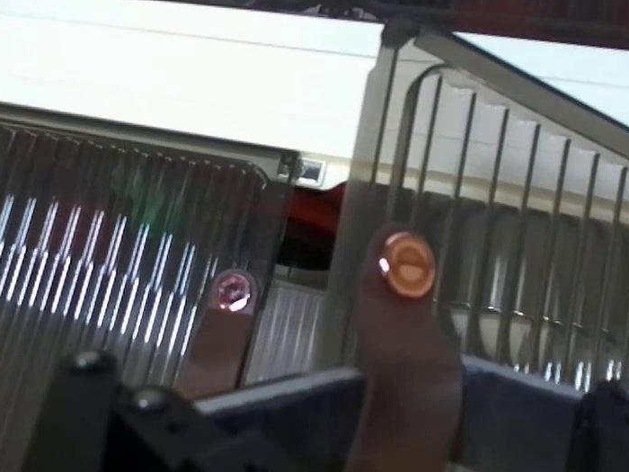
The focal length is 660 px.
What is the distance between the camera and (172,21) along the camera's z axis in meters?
0.288

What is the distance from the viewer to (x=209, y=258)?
273 millimetres

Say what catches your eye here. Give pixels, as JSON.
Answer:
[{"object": "brown strap", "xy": [410, 327]}, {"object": "copper-coloured rivet", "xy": [407, 266]}]

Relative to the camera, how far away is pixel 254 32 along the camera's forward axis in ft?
0.924

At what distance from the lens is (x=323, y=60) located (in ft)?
0.902

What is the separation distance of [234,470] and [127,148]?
22.2 centimetres

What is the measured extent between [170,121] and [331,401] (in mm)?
189

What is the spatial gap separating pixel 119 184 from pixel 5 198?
0.186 ft

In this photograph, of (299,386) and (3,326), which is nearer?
(299,386)

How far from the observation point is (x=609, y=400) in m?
0.115

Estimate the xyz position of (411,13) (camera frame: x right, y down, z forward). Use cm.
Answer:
(3.9, -9.1, 28.3)

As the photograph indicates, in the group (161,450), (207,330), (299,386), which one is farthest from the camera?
(207,330)

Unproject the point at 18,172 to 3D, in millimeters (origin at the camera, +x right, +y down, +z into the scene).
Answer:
(-136, -30, 292)

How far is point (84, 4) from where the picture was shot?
0.295 meters

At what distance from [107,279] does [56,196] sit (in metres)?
0.047

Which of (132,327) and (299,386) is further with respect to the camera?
(132,327)

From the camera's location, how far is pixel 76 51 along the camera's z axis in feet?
0.955

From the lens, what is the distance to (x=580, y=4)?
27.5 cm
